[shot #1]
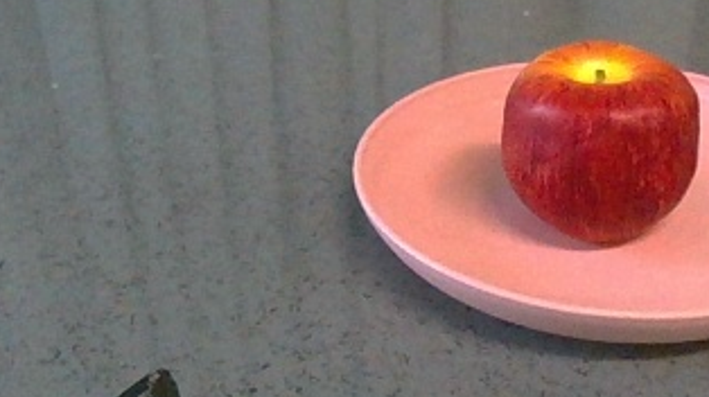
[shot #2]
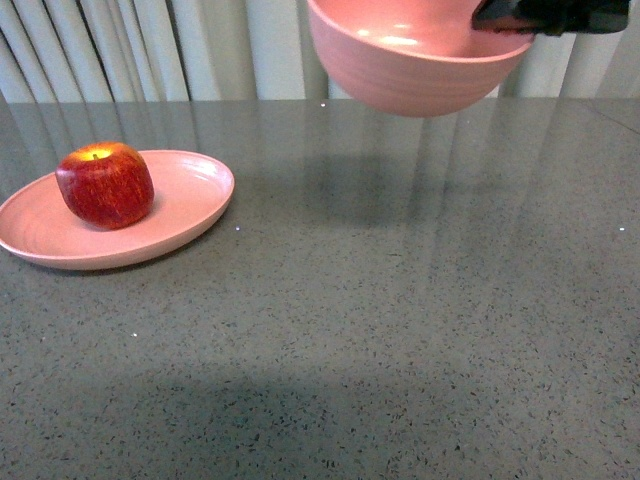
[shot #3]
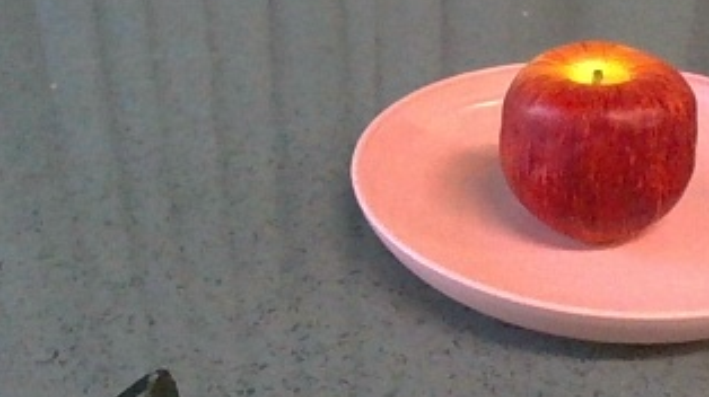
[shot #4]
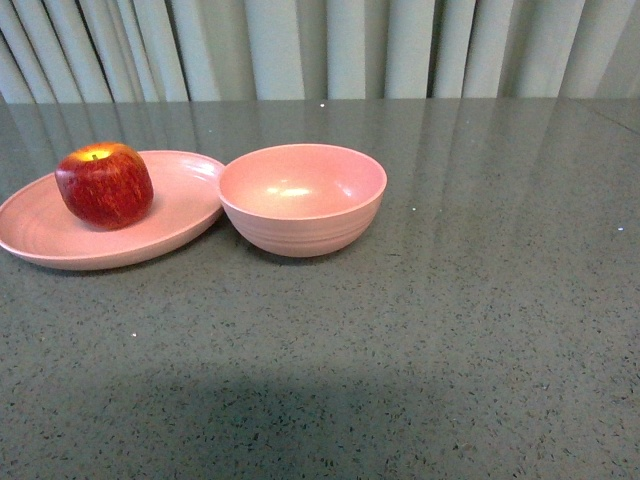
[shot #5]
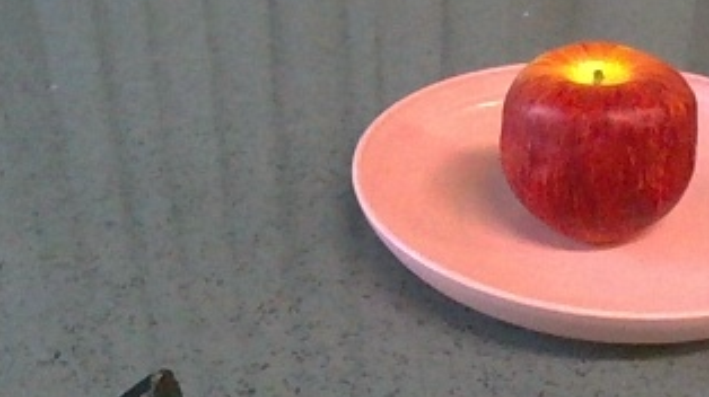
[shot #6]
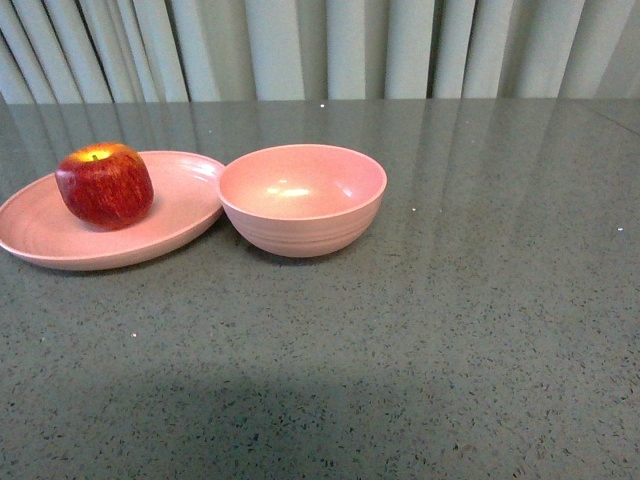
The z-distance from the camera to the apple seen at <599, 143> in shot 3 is 29.8 cm.
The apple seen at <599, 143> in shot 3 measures 6.8 cm across.
